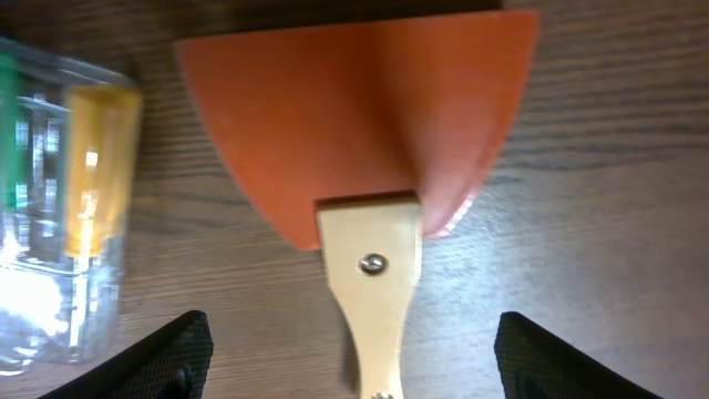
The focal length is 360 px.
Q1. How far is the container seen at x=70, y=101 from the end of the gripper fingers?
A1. 9.9 centimetres

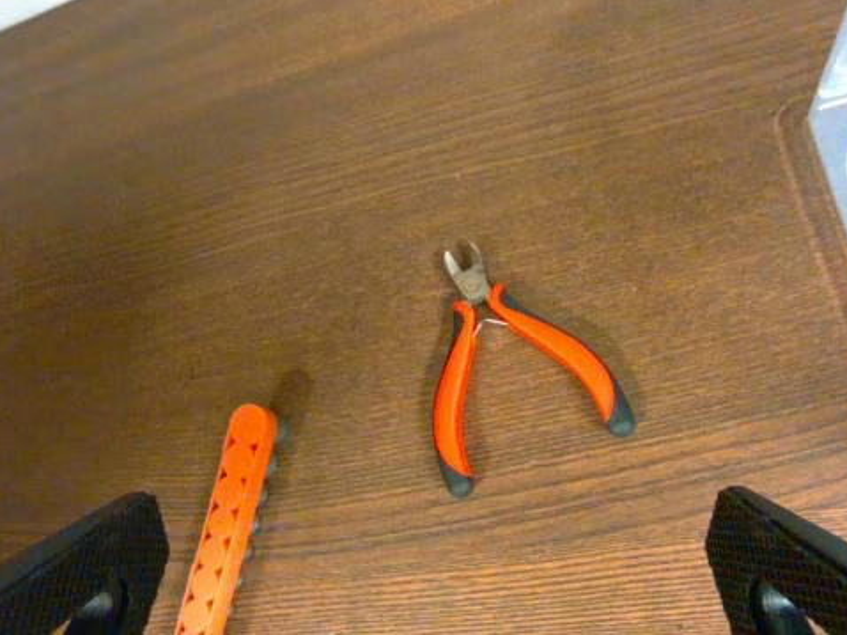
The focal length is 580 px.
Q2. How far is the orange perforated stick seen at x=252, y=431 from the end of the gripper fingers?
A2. 18.3 centimetres

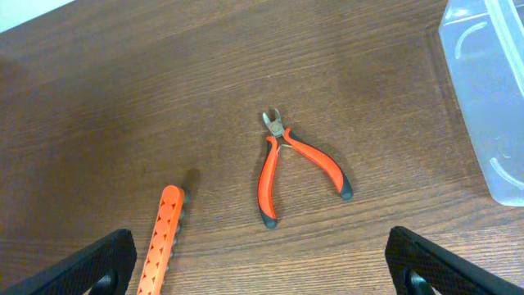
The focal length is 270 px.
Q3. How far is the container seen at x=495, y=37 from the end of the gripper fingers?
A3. 16.2 centimetres

